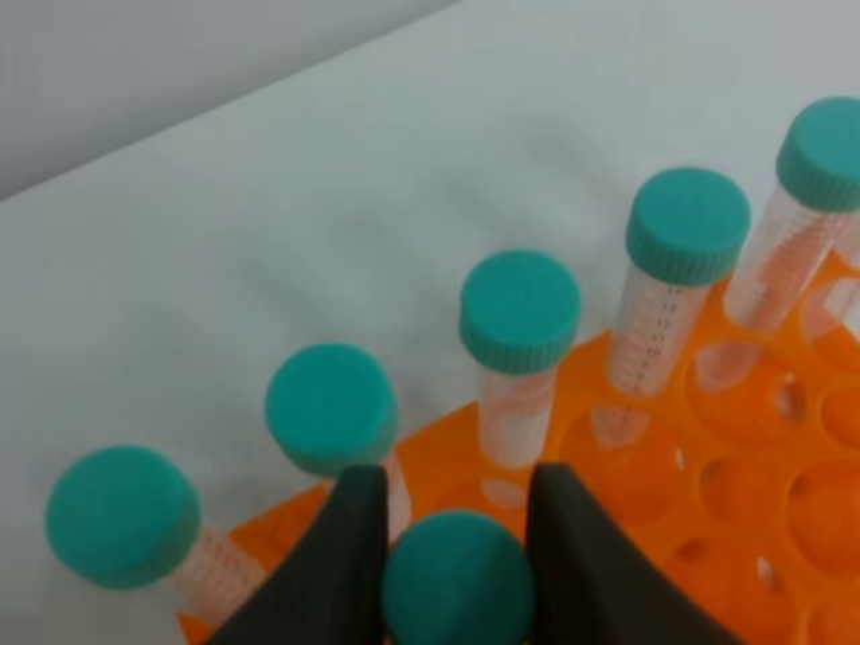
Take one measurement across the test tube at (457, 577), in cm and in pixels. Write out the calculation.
Real size ≈ 1.9 cm
Opposite edges: (383, 577), (532, 577)
Size in the image = 532 - 383 = 149 px
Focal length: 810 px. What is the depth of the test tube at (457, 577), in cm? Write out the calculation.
Depth = focal length · real size / size in the image = 810 · 1.9 / 149 = 10.3 cm
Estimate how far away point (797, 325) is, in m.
0.198
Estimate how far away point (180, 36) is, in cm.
30.0
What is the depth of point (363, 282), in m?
0.266
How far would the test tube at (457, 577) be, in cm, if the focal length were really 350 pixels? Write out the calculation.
Depth = focal length · real size / size in the image = 350 · 1.9 / 149 = 4.5 cm
